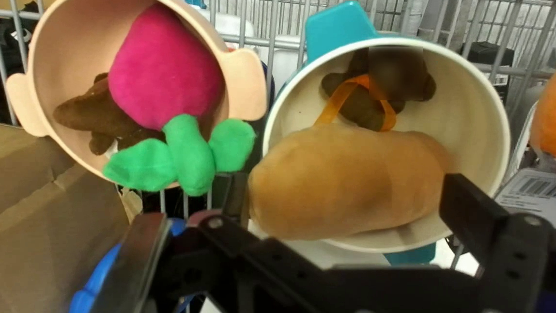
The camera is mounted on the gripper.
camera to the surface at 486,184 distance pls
7 in.

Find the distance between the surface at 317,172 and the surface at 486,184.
4 in.

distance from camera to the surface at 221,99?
8 in.

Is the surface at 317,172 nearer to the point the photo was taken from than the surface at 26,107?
Yes.

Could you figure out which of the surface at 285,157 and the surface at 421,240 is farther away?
The surface at 421,240.

